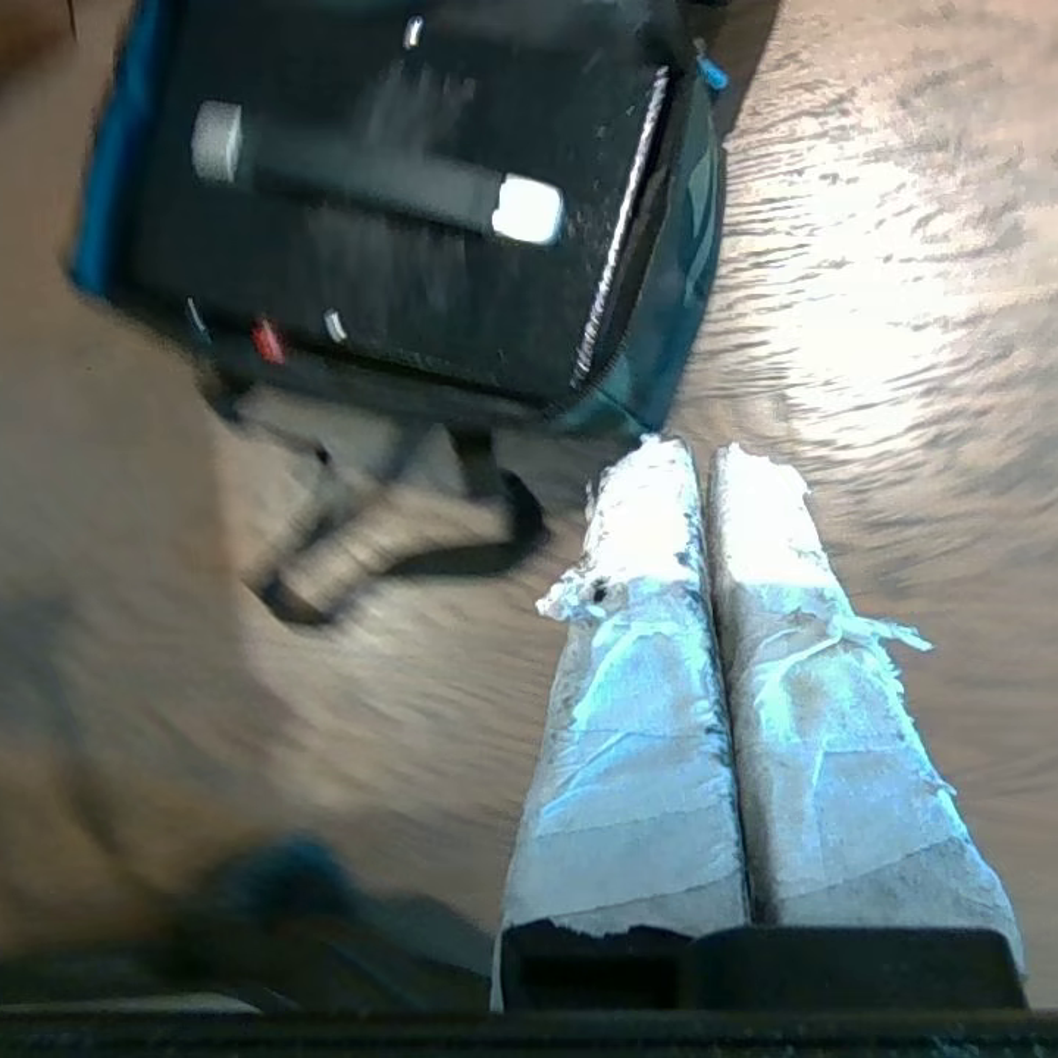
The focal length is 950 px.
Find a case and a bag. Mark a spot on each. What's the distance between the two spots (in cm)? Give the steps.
Case: at (440, 296), depth ~ 45.9 cm
Bag: at (686, 249), depth ~ 47.4 cm
Offset across the image ~ 12.3 cm
Depth offset = 47.4 - 45.9 = 1.5 cm
Straight-line distance = sqrt(offset across the image**2 + depth offset**2) = sqrt(12.3**2 + 1.5**2) = 12.4 cm
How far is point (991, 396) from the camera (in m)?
0.552
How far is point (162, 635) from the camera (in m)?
0.649
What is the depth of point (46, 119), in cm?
65.9
